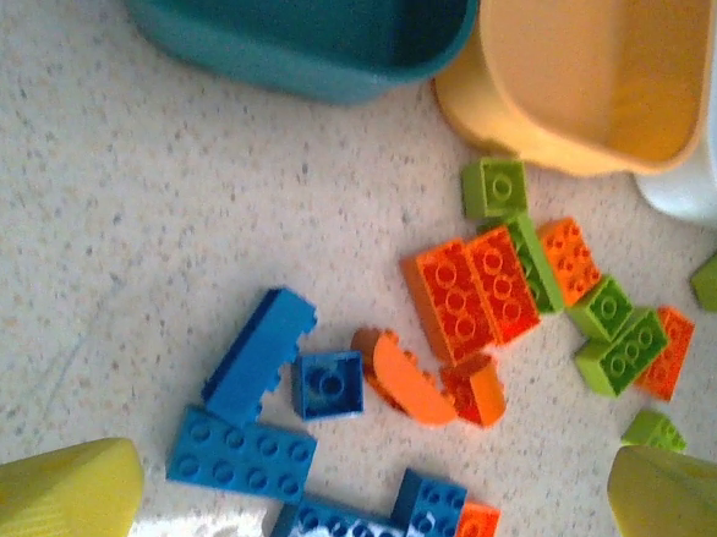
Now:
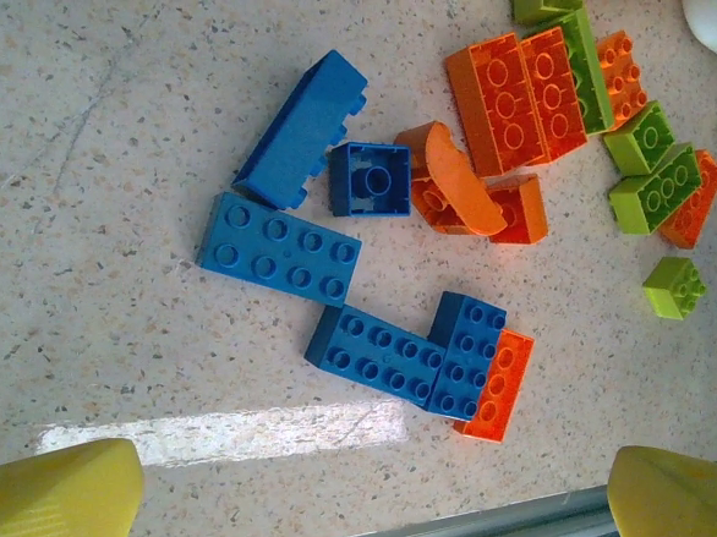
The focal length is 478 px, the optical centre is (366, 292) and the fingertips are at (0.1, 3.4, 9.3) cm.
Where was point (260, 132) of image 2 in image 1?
[226, 345]
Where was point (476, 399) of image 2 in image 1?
out of view
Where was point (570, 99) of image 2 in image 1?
[521, 287]
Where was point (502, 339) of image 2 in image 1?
[465, 514]
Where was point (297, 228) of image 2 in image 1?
[254, 437]
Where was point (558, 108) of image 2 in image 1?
[508, 297]
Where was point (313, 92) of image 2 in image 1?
[267, 323]
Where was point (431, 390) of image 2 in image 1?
out of view
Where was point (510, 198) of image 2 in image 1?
[464, 385]
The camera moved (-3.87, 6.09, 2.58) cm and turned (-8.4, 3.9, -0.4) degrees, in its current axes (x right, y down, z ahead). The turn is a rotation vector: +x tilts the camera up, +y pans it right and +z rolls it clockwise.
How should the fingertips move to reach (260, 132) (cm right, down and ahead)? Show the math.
In image 1: (226, 345)
Lens distortion: small
Without the rotation = (226, 345) rotated by (8.4, -3.9, 0.4) degrees = (191, 274)
Shift in y = 274 - 132 = 142 px
Pixels from centre = 274 - 292 = -18 px
Depth = (focal length × move down - pixels from centre × move ahead) / shift = (478 × 6.09 - (-18) × 2.58) / 142 = (2911.02 - (-46.44)) / 142 = 2957.46 / 142 = 20.8 cm
Right of the camera = (x - centre x) × depth / focal length = (260 - 366) × 20.8 / 478 = -4.6 cm
Down from the camera = (y - centre y) × depth / focal length = (132 - 292) × 20.8 / 478 = -7.0 cm
Offset = (right, down, depth) - fingertips = (-4.6, -7.0, 20.8) - (0.1, 3.4, 9.3) = (-4.7, -10.4, 11.5) cm
Between the fingers? no
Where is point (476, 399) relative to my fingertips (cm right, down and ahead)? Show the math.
In image 1: out of view, so can't triangulate
Depth ≈ 25.6 cm
Right of the camera = (x - centre x) × depth / focal length = (476 - 366) × 25.6 / 478 = 5.9 cm
Down from the camera = (y - centre y) × depth / focal length = (399 - 292) × 25.6 / 478 = 5.7 cm
Offset = (right, down, depth) - fingertips = (5.9, 5.7, 25.6) - (0.1, 3.4, 9.3) = (5.8, 2.3, 16.3) cm
Between the fingers? no
